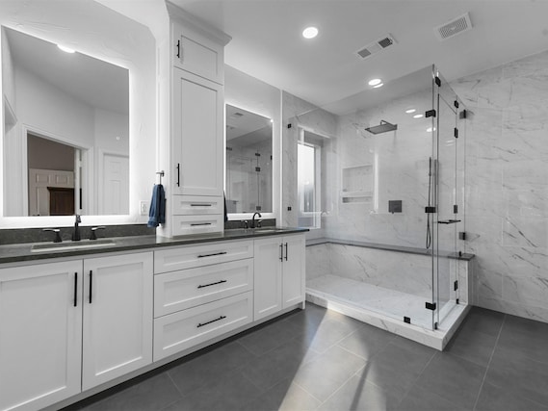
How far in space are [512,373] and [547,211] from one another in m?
1.77

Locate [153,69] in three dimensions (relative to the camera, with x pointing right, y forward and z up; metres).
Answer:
(-1.09, 2.25, 1.23)

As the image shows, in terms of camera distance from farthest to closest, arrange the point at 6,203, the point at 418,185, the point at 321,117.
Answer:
the point at 321,117
the point at 418,185
the point at 6,203

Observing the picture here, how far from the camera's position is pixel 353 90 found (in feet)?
11.7

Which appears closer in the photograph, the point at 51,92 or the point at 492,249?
the point at 51,92

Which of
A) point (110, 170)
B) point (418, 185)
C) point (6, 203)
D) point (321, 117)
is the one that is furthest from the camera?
point (321, 117)

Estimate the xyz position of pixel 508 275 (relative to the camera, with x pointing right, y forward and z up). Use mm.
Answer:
(2515, 2853, -756)

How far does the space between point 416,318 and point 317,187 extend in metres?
2.11

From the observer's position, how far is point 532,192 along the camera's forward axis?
2732 millimetres

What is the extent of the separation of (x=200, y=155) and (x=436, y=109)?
7.49 feet

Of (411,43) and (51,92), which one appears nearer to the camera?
(51,92)

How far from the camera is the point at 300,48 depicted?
2588 mm

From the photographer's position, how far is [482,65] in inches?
115

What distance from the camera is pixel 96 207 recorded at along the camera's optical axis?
197 centimetres

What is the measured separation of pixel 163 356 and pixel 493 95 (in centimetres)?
409

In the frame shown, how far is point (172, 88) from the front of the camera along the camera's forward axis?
6.85 feet

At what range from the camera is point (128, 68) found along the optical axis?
7.00 ft

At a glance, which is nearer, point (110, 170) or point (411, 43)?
point (110, 170)

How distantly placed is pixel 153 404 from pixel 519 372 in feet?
7.84

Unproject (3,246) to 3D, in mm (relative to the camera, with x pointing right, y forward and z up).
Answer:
(-1676, 1498, -257)

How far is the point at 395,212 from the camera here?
3540 millimetres

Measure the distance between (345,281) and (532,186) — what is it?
2.29 metres

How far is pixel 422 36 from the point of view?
2.42m
